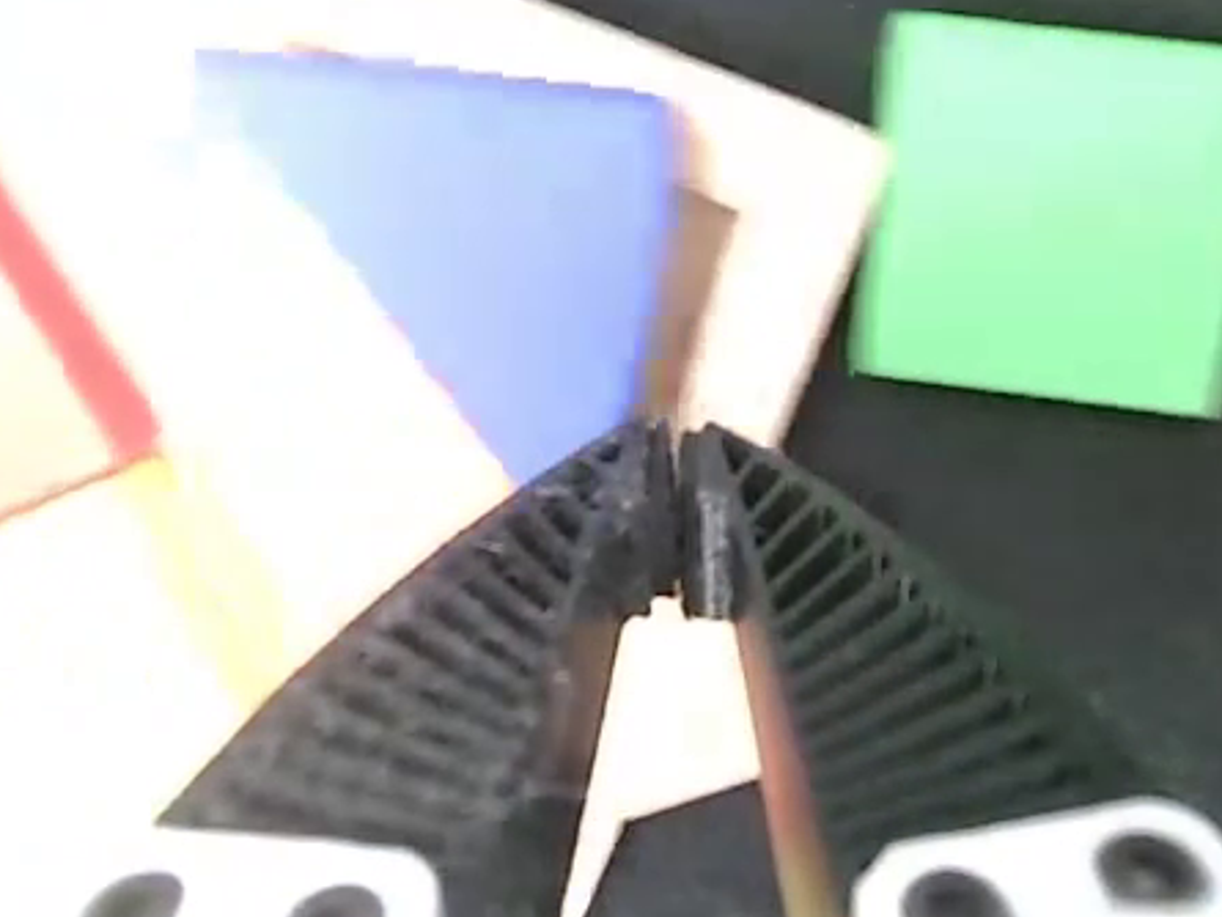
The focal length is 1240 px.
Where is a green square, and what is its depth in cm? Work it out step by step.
Position in the image: (1080, 190)
Edges: (1047, 397), (1093, 32)
Apparent span = √((1093 - 1047)² + (397 - 32)²) = 368 px
True span ≈ 3.6 cm
Depth = focal length × true span / apparent span = 1240 × 3.6 / 368 = 12.1 cm
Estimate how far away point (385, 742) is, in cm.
8.7
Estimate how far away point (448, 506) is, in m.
0.131
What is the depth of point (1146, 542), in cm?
14.1
